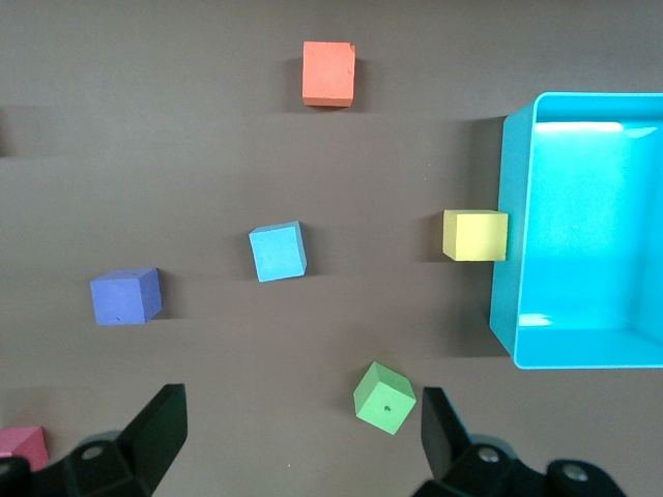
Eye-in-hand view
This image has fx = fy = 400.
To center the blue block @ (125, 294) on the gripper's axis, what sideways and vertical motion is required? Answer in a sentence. Go 9.7 in left and 1.4 in down.
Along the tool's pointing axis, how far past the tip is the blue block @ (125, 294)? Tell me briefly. Close to 13.3 in.
